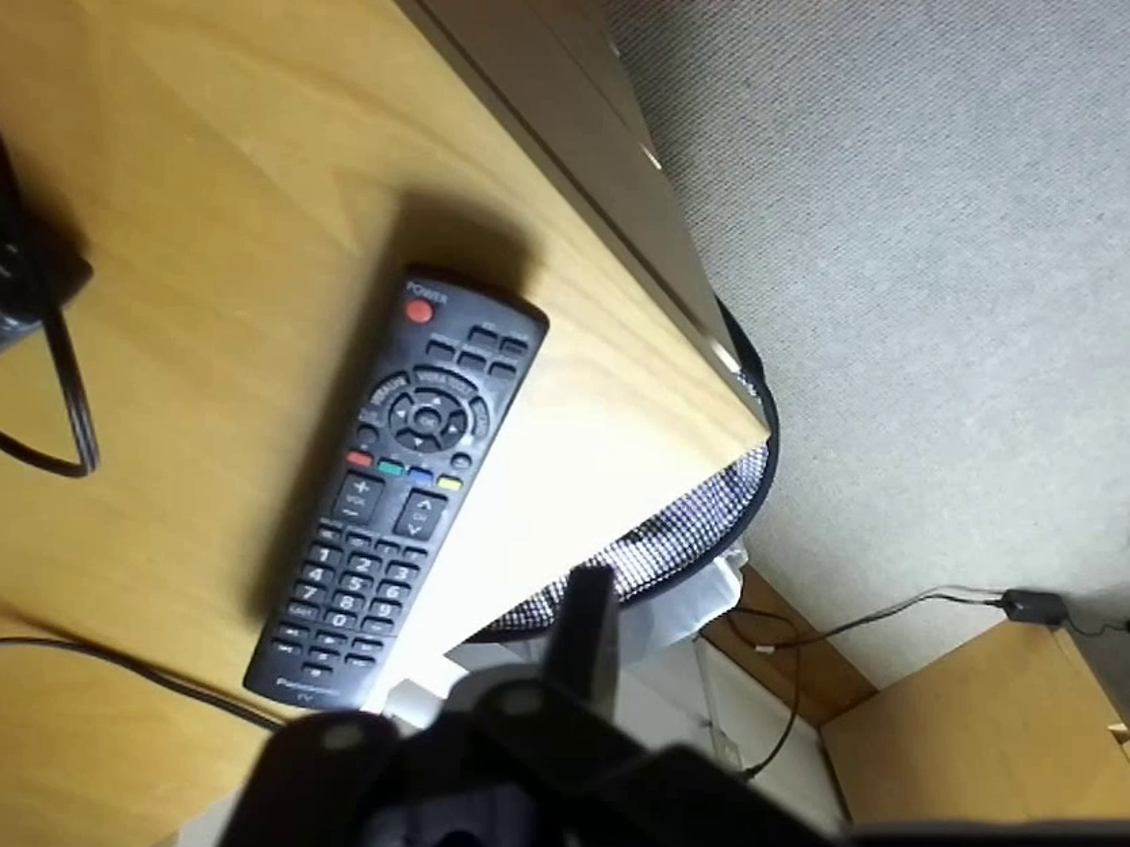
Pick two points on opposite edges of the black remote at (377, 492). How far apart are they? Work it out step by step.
Physical span ~ 4.4 cm
Endpoints: (334, 475), (451, 523)
Apparent span = sqrt((451 - 334)**2 + (523 - 475)**2) = 126 px
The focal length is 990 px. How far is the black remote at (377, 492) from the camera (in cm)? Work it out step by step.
Depth = focal length * physical span / apparent span = 990 * 4.4 / 126 = 34.6 cm
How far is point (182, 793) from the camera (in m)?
0.472
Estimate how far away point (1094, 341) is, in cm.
131.9
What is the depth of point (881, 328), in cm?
125.3
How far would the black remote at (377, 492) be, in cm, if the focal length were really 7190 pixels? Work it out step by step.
Depth = focal length * physical span / apparent span = 7190 * 4.4 / 126 = 251.1 cm
